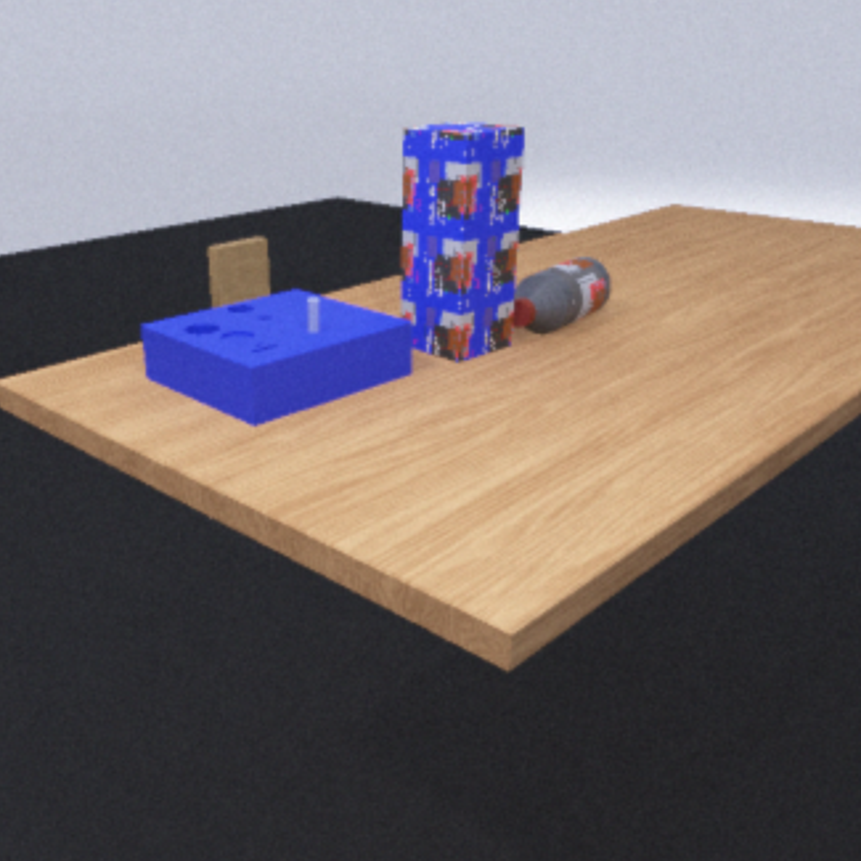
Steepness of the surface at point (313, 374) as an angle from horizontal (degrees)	90°
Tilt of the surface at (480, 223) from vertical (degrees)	0°
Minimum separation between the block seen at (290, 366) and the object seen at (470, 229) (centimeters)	6.0 cm
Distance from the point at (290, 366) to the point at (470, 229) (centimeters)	24.3 cm
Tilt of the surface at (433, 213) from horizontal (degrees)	90°
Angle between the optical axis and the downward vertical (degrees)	68°
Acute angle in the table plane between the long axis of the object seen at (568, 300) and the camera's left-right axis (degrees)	55°
